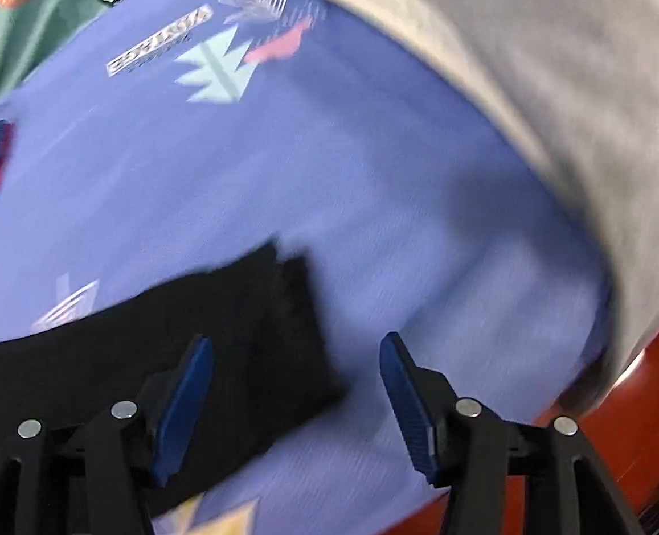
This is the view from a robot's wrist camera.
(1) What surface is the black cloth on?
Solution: It is lying on a blue fabric with printed shapes.
(2) whether the surface at [543, 202] is farther from the viewer than the surface at [322, 131]
True or false?
Solution: False.
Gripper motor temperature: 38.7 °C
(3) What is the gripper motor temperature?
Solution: The gripper motor temperature is 38.7 °C.
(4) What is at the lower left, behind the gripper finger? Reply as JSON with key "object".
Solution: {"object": "black cloth"}
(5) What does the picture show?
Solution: A two-fingered gripper is held over a black piece of cloth lying on blue printed fabric, with grey fabric at the upper right.
